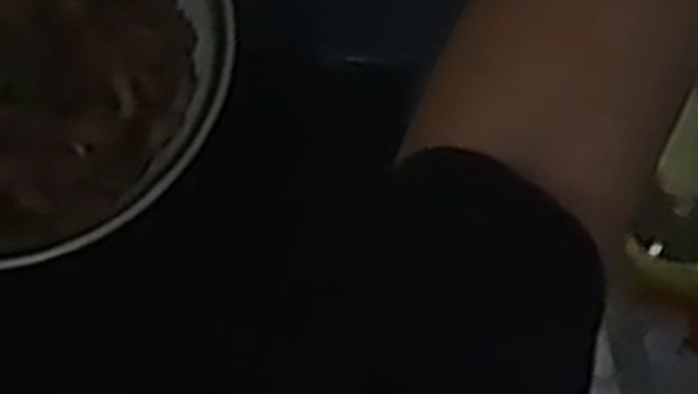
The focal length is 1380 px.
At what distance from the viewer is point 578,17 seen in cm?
39.4

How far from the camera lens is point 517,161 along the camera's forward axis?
396mm

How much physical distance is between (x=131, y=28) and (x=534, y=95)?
0.358 metres

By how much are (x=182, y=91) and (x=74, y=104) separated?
0.170ft

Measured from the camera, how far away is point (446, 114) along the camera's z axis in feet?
1.307

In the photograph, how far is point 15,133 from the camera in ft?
2.223

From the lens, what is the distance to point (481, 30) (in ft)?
1.312

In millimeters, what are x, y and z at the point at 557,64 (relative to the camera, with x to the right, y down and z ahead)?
(60, -38, 395)

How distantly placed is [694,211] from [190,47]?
0.994 feet

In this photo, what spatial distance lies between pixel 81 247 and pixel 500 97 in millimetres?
341

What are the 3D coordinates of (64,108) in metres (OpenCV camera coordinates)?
(-0.136, -0.043, 0.684)

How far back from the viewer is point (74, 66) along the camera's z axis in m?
0.692

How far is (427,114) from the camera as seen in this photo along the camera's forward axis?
15.92 inches

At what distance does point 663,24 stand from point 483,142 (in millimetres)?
67

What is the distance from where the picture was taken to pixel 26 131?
678 millimetres

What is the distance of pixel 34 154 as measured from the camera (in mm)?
687

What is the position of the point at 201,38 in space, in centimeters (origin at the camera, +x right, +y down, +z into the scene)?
(-7.4, -8.0, 70.5)
